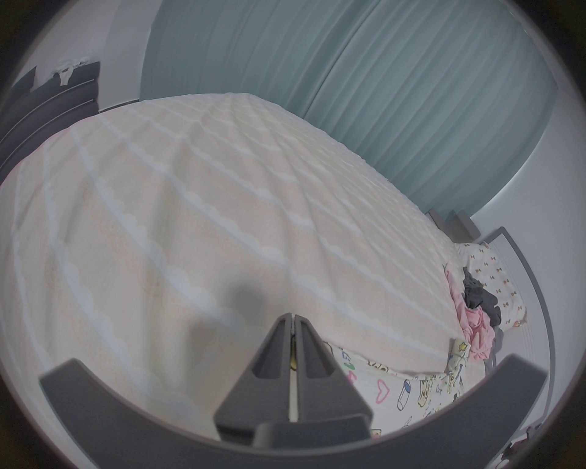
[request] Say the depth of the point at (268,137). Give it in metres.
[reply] Roughly 0.355 metres from the viewpoint.
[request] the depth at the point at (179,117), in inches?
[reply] Depth: 10.2 inches.
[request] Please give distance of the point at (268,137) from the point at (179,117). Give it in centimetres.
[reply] 21.9 centimetres
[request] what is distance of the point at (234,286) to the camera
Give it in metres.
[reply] That's 0.131 metres.
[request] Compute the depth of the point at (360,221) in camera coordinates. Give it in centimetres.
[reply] It's roughly 31.2 centimetres from the lens.
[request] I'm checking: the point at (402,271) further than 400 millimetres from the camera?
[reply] Nope.
